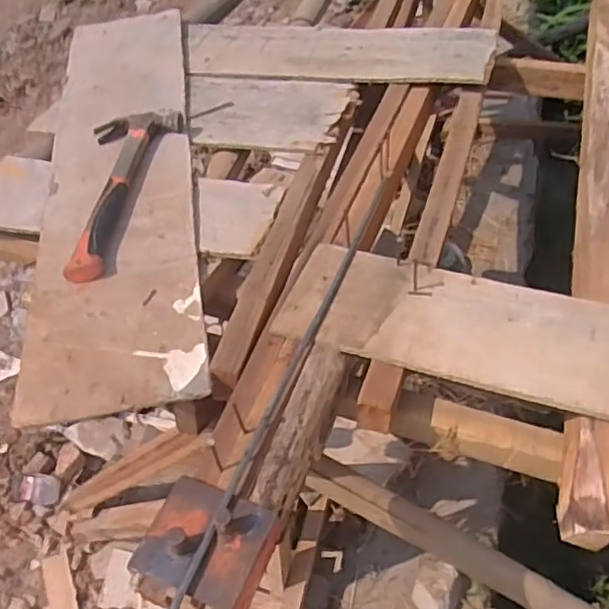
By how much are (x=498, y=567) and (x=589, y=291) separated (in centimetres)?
44.9

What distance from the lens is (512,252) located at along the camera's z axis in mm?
2174

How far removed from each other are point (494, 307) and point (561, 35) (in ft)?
7.268

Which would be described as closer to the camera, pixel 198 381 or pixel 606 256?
pixel 198 381

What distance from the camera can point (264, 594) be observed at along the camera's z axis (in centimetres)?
134.5

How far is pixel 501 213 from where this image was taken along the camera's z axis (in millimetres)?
2330

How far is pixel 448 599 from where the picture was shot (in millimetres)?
1353

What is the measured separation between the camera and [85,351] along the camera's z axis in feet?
2.242

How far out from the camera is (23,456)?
1741 mm

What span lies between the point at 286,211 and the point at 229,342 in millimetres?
232

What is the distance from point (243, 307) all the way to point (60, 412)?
22.3 cm

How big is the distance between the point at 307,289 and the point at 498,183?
1.925 meters

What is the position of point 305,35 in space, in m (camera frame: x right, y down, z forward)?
(0.002, -0.517, 1.177)

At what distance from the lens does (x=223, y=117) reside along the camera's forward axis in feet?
3.289

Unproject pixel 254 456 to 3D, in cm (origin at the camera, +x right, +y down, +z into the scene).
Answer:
(-4.7, 14.4, 57.8)

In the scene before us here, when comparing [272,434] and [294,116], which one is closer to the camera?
[272,434]

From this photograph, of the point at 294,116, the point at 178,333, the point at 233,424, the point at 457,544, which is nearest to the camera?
the point at 233,424

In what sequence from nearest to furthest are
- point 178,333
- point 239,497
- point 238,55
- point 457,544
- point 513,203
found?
point 239,497 < point 178,333 < point 457,544 < point 238,55 < point 513,203

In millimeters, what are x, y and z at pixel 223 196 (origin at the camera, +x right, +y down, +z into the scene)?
(-115, -154, 874)

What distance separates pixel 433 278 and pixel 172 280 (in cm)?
31.5

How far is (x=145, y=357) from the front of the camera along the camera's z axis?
0.664m

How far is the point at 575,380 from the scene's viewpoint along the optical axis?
1.969 feet
